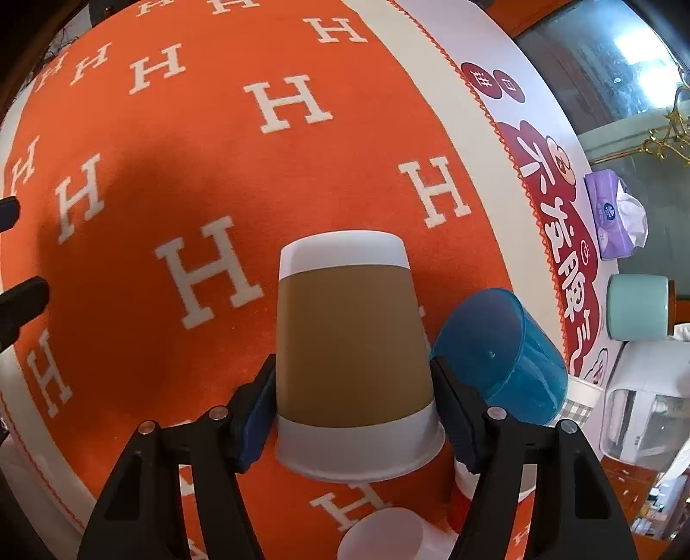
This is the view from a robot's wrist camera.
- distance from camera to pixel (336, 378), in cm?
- 8.1 centimetres
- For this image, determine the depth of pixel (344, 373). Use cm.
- 8.1 centimetres
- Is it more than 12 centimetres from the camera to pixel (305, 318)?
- no
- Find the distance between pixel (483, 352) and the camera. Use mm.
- 119 millimetres
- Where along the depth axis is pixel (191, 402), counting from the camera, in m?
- 0.104 metres
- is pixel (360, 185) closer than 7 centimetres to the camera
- no
